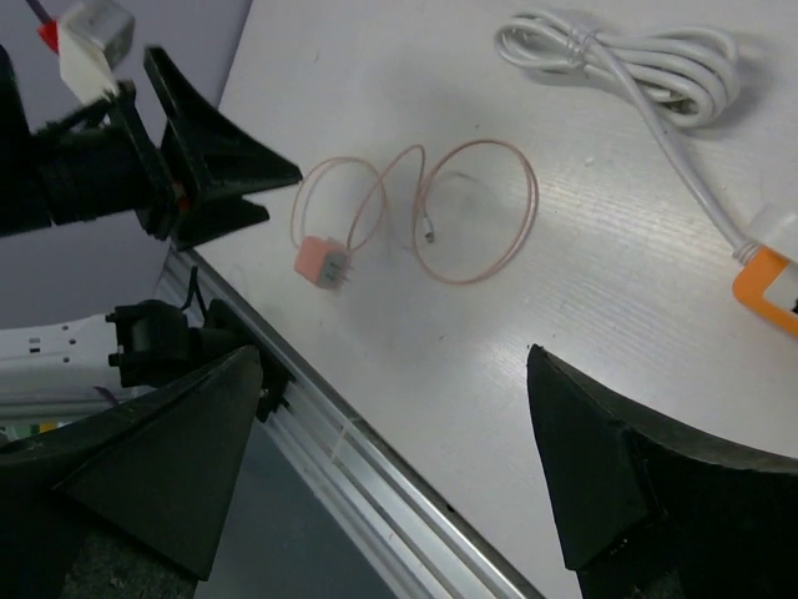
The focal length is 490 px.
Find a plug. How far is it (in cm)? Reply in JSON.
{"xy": [322, 258], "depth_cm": 48.9}
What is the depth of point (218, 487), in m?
0.117
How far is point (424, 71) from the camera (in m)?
0.462
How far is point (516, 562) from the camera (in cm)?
34.4
